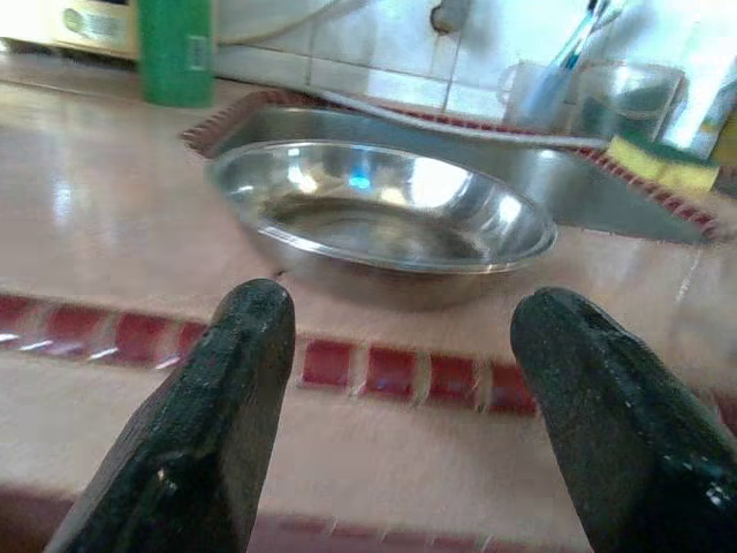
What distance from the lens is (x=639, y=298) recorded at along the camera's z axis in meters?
0.215

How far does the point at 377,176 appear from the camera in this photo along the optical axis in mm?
260

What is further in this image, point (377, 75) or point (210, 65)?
point (377, 75)

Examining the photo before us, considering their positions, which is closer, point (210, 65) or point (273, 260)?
point (273, 260)

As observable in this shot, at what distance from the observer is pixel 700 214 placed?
378mm

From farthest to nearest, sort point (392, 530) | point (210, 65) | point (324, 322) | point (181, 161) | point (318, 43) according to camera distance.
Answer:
point (318, 43) → point (210, 65) → point (181, 161) → point (324, 322) → point (392, 530)

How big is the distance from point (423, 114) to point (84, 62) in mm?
372

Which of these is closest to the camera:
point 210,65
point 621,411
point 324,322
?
point 621,411

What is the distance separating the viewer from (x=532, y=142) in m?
0.562

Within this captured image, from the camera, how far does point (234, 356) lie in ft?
0.233

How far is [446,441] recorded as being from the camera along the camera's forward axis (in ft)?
0.475

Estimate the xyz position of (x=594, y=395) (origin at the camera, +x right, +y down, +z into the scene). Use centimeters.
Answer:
(3.5, 1.9, 7.2)

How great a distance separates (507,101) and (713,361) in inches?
19.92

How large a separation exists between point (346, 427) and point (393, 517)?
0.029 m

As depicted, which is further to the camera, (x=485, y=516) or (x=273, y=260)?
(x=273, y=260)

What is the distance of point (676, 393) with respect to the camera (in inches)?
2.56

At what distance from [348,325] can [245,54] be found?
55.7 centimetres

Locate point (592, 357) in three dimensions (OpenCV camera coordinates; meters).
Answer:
(0.036, 0.014, 0.075)

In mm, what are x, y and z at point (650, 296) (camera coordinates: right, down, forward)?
(131, 11, 218)

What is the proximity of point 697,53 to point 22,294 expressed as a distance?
0.689 meters

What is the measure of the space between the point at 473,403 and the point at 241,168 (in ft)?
0.480

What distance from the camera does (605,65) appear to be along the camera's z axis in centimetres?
54.0

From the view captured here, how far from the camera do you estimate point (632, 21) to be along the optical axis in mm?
589
